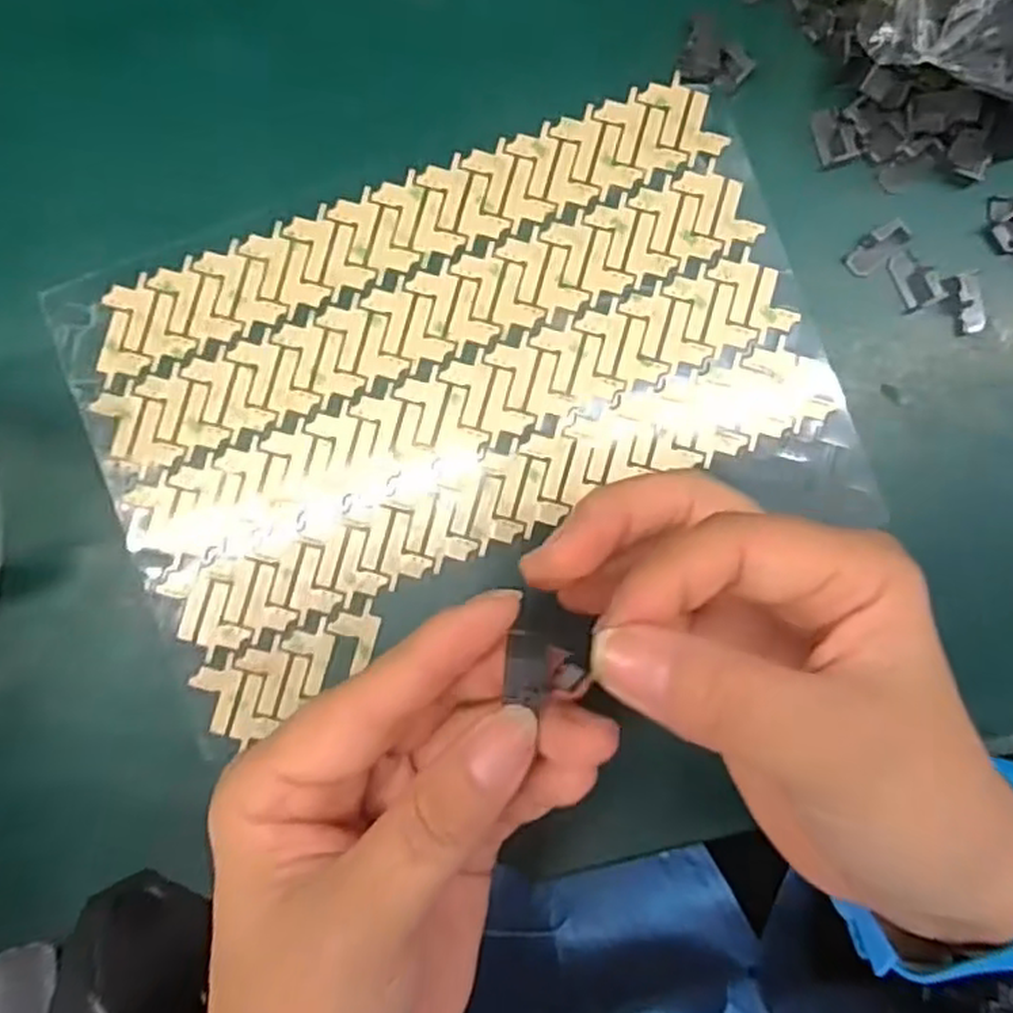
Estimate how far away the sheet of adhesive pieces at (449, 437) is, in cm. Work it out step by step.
Endpoints: (112, 512), (792, 277)
Actual size: about 24.9 cm
Size in the image = sqrt((792 - 112)^2 + (512 - 277)^2) = 719 px
Focal length: about 780 px
Distance from the camera = focal length * actual size / size in the image = 780 * 24.9 / 719 = 27.0 cm
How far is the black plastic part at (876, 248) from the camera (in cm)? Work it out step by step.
Endpoints: (849, 272), (903, 222)
Actual size: about 2.6 cm
Size in the image = sqrt((903 - 849)^2 + (272 - 222)^2) = 74 px
Distance from the camera = focal length * actual size / size in the image = 780 * 2.6 / 74 = 27.4 cm
